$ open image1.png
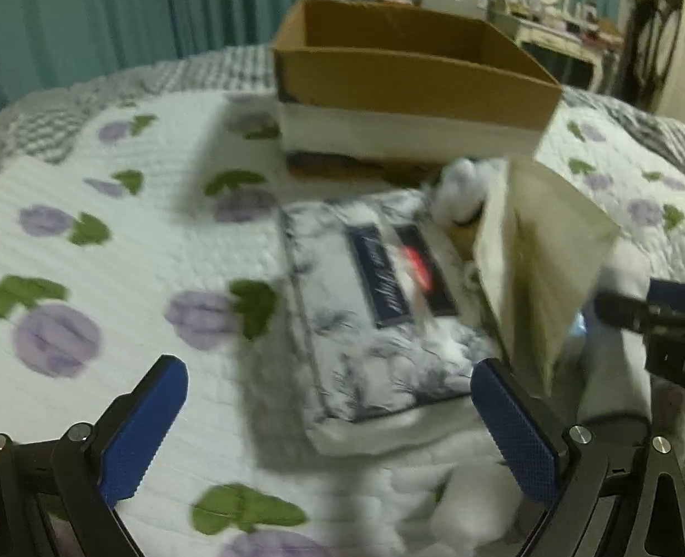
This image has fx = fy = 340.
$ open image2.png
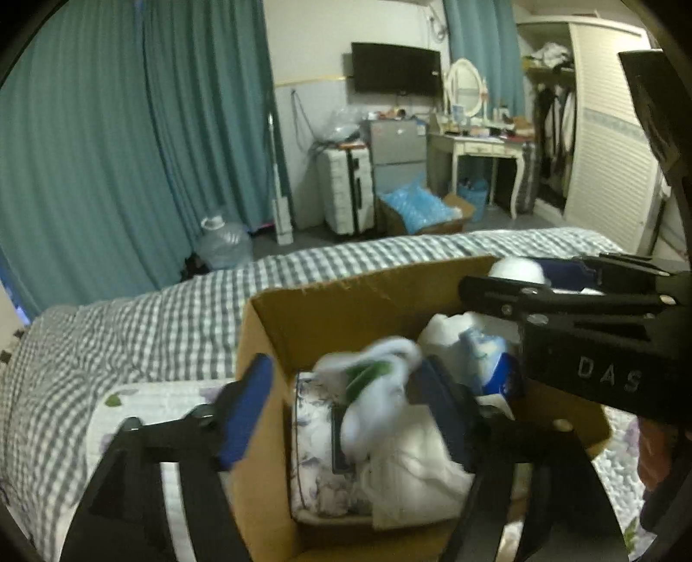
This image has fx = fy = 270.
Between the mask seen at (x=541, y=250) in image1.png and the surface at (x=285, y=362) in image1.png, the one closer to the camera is the mask seen at (x=541, y=250) in image1.png.
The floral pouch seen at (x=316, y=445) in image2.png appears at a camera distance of 15.5 centimeters.
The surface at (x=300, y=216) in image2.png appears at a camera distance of 203.4 centimeters.
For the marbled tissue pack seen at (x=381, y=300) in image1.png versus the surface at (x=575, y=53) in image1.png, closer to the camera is the marbled tissue pack seen at (x=381, y=300) in image1.png.
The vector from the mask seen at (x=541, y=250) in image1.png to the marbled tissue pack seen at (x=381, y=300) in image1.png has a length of 8.1 centimeters.
